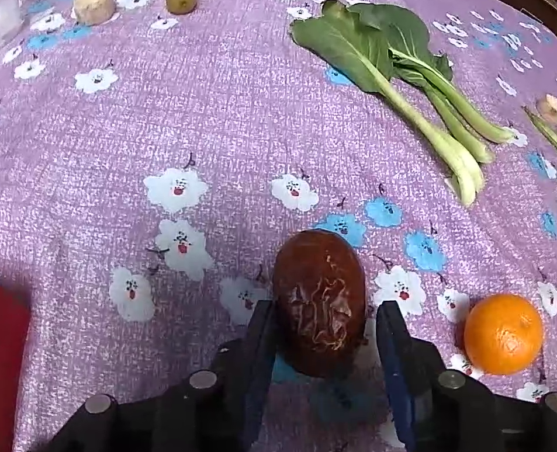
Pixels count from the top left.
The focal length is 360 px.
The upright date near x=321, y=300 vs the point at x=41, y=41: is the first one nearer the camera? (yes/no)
Yes.

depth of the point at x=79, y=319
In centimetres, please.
Approximately 11.6 cm.

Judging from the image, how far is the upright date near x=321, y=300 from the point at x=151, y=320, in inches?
Approximately 2.5 in.

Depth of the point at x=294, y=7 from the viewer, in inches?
Approximately 10.0 in.

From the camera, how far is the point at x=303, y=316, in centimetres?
Approximately 11.0 cm.

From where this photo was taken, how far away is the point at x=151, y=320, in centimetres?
Approximately 12.3 cm.

